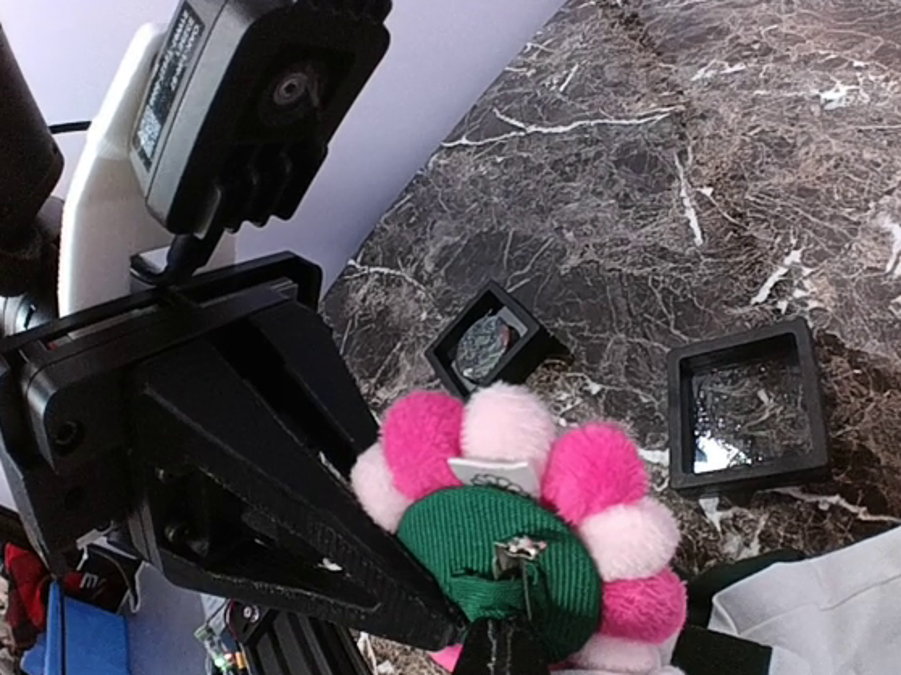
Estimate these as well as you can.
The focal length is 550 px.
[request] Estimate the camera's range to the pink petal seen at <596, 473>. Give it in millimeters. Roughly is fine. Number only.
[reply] 84
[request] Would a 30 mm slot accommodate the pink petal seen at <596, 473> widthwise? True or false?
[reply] True
